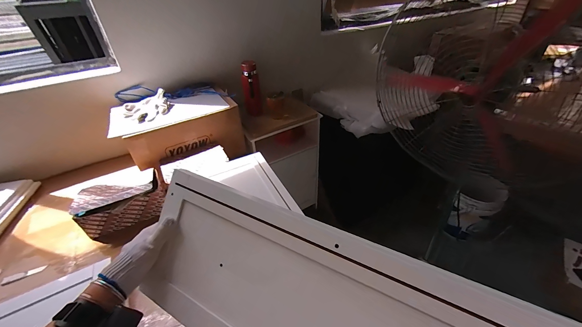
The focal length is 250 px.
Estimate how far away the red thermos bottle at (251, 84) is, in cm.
114.1
